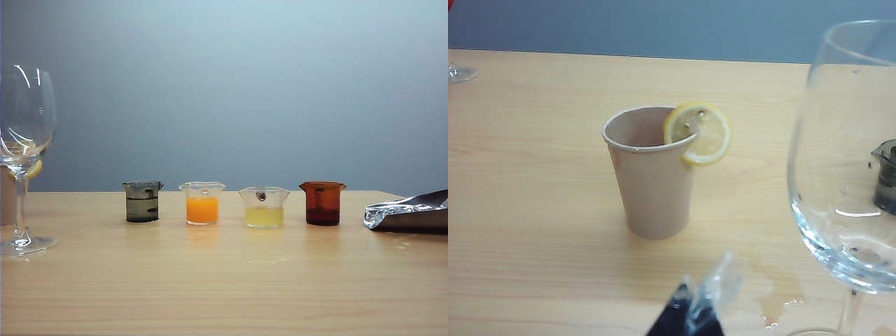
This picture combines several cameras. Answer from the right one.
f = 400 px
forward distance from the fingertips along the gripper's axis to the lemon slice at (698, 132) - 19.8 centimeters
